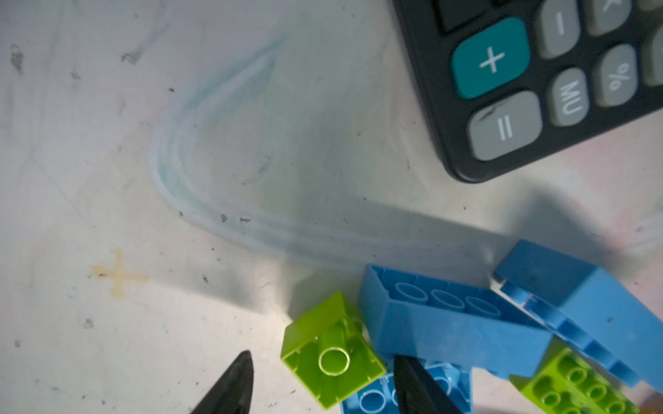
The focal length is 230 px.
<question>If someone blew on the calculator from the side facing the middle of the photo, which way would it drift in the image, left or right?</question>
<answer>Right.</answer>
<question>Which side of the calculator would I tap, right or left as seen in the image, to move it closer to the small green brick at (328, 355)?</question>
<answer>Right.</answer>
